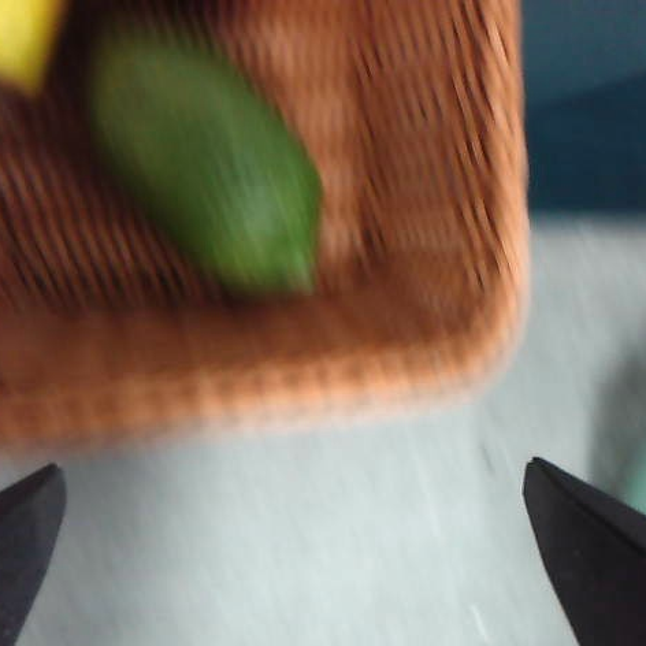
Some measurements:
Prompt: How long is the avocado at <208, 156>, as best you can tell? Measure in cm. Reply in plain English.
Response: close to 9.4 cm

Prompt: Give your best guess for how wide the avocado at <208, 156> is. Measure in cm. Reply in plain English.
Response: About 4.9 cm across.

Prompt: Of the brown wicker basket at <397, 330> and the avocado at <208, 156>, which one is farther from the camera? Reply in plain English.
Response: The brown wicker basket sits farther back.

